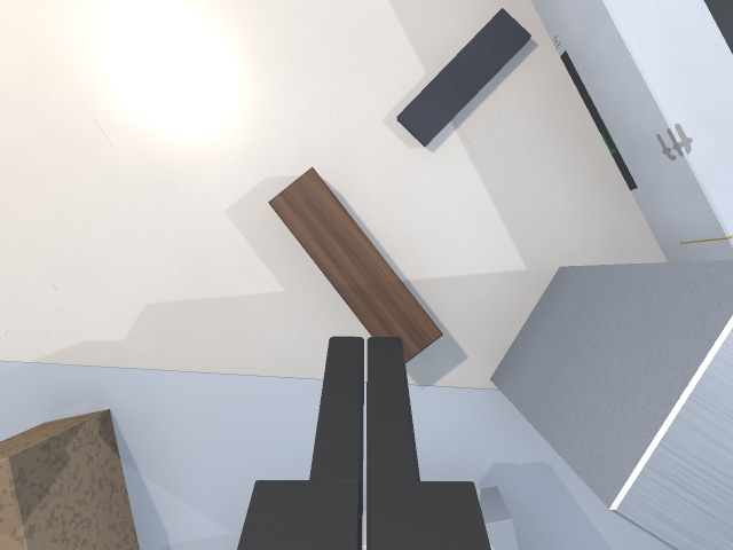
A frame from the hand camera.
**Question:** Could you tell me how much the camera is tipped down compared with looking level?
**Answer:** 87°

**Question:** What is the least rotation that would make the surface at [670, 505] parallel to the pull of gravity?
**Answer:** 90°

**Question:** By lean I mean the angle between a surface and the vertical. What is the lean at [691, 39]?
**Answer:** 90°

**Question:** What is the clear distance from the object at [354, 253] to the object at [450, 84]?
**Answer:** 4.8 centimetres

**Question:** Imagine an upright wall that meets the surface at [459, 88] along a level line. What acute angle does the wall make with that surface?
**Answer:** 90°

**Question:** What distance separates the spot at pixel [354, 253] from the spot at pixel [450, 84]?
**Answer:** 9.7 centimetres

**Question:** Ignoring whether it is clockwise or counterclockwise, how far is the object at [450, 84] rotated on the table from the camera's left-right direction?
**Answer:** 45°

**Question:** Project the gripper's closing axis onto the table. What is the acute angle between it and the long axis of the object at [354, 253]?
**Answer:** 52°

